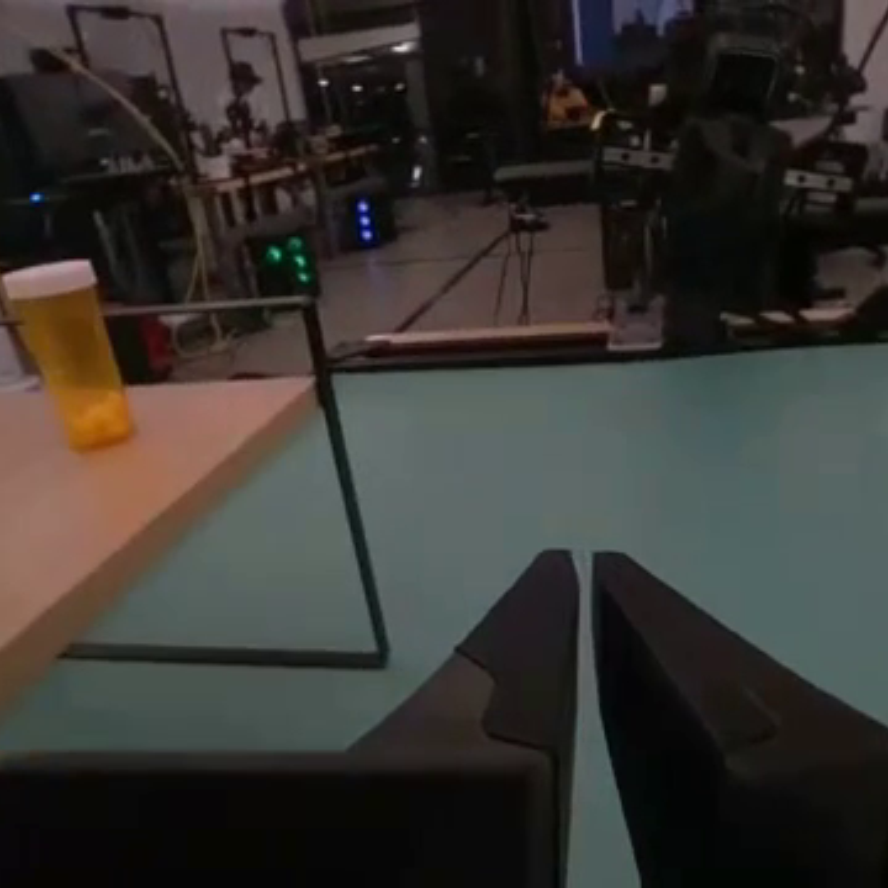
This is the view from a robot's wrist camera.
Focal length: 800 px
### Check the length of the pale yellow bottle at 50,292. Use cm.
6.4 cm.

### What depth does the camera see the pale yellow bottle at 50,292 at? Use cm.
26.0 cm.

